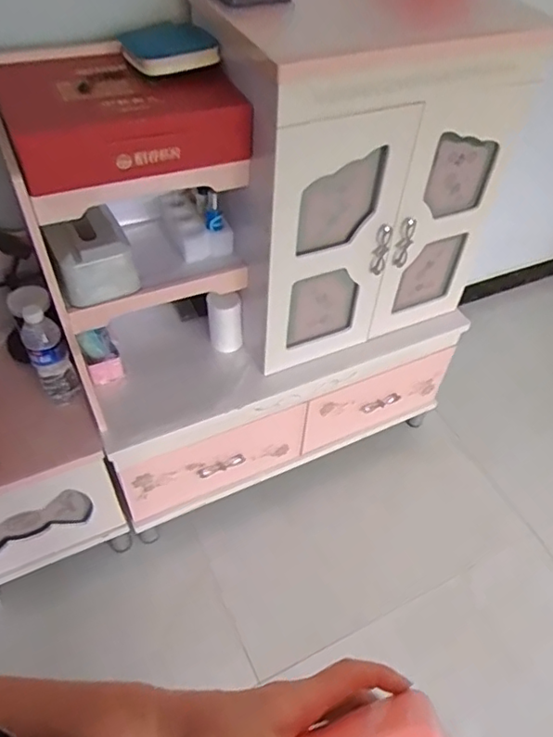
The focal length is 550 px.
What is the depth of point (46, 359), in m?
0.957
